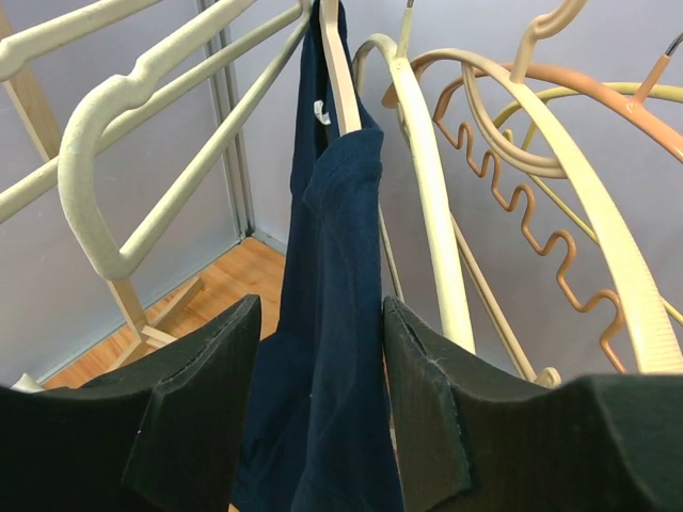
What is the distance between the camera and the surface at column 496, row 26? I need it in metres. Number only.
0.405

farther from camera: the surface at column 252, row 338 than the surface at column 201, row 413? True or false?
True

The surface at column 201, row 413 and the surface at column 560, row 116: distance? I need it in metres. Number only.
0.444

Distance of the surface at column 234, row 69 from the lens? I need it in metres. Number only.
0.656

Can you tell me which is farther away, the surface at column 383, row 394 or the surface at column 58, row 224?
surface at column 58, row 224

